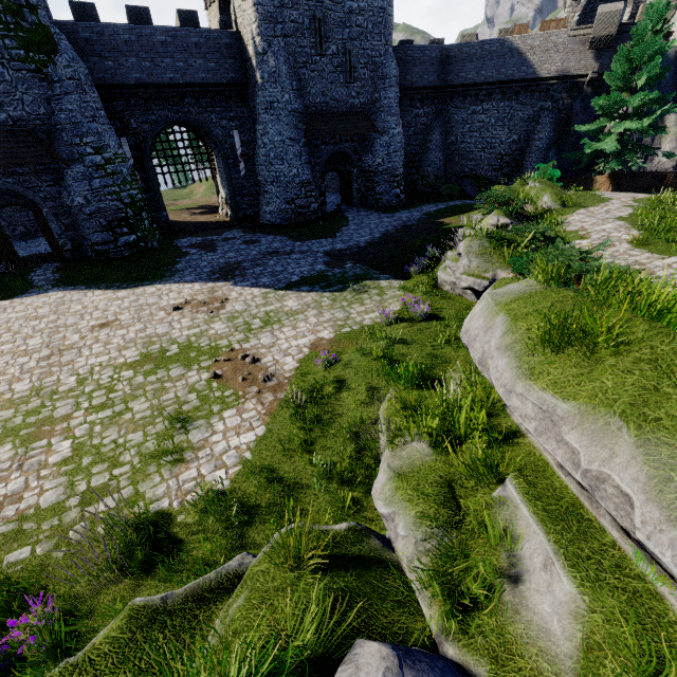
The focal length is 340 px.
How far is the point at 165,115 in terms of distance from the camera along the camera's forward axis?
843 inches

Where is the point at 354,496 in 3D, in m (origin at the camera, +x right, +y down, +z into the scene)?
(0.30, 2.94, 6.29)

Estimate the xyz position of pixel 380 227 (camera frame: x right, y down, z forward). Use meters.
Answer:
(2.73, -7.21, 22.08)

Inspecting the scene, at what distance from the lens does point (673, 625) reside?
277 centimetres

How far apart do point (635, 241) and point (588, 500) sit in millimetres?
10450

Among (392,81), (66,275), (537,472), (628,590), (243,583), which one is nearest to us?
(628,590)

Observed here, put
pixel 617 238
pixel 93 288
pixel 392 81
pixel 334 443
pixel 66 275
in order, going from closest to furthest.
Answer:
pixel 334 443
pixel 617 238
pixel 93 288
pixel 66 275
pixel 392 81

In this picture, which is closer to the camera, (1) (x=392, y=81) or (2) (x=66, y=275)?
(2) (x=66, y=275)

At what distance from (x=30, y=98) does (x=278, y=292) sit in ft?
51.0

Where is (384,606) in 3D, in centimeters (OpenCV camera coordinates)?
(52, 305, 385)

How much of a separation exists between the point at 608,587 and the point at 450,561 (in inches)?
63.0

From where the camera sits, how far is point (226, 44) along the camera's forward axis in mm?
21047

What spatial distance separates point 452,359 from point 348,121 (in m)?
21.9

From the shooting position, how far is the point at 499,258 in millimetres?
10141

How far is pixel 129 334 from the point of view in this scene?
11.6m

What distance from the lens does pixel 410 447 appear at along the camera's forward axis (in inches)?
239

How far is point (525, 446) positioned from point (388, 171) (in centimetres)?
2631

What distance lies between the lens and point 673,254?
29.7 ft

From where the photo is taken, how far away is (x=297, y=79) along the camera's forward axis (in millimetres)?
21484

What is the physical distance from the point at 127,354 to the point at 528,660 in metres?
11.5

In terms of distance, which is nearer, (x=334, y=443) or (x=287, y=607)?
(x=287, y=607)

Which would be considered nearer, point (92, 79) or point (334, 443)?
point (334, 443)

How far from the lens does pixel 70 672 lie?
10.3ft
